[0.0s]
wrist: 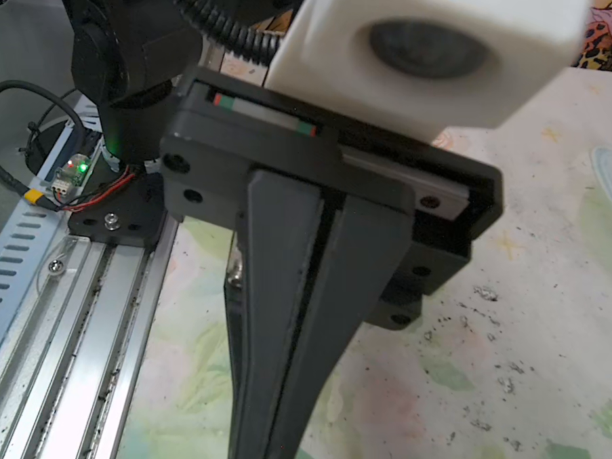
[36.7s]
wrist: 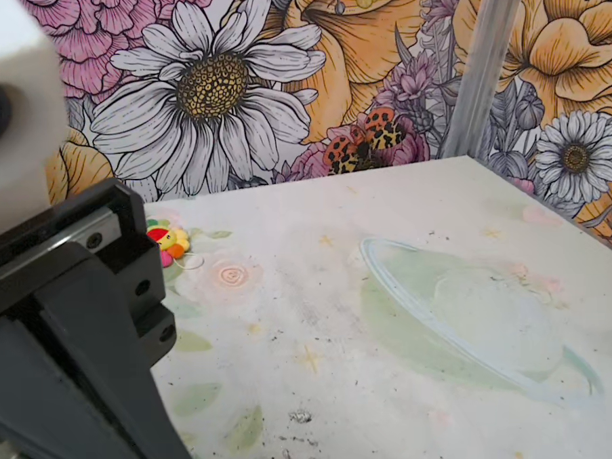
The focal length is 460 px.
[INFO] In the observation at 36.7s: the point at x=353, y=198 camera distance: 66.8 centimeters.
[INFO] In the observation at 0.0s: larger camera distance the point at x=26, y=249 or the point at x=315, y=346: The point at x=26, y=249.
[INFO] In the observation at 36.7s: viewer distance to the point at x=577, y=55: 66.6 centimeters.
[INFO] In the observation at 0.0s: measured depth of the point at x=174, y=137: 12.1 centimeters.
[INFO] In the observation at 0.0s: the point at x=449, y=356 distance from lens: 32.3 centimeters.
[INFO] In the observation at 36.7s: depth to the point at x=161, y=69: 60.5 centimeters.
